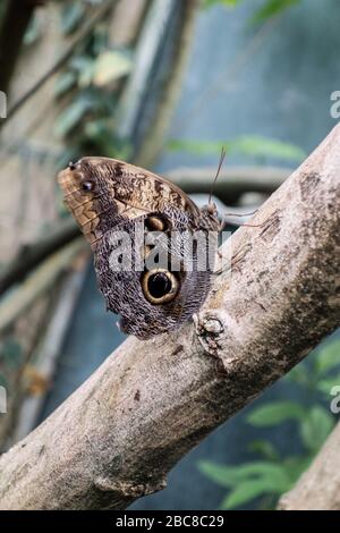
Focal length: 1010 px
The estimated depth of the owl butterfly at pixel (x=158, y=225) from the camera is 45.2 centimeters.
